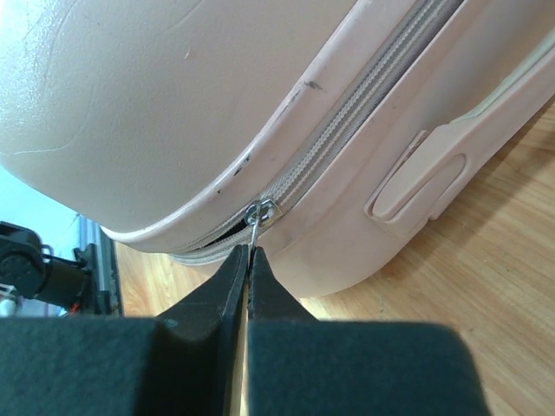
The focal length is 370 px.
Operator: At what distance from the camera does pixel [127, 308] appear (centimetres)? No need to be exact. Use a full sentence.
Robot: Pixel [127, 308] is at a depth of 46 cm.
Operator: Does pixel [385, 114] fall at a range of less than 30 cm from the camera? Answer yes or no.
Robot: yes
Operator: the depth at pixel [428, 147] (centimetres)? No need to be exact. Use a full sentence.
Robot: In this image, the depth of pixel [428, 147] is roughly 17 cm.
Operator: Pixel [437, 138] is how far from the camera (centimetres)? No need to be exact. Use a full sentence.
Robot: Measured from the camera, pixel [437, 138] is 17 cm away.
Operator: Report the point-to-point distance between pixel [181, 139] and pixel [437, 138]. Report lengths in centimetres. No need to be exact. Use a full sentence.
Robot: The estimated distance from pixel [437, 138] to pixel [181, 139] is 11 cm.
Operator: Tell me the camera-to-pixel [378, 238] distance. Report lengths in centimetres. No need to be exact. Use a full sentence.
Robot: The estimated depth of pixel [378, 238] from the camera is 20 cm.
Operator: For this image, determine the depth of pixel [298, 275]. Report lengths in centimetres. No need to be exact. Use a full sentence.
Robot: In this image, the depth of pixel [298, 275] is roughly 19 cm.
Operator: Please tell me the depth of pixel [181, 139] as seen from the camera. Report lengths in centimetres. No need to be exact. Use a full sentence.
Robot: Relative to the camera, pixel [181, 139] sits at a depth of 13 cm.
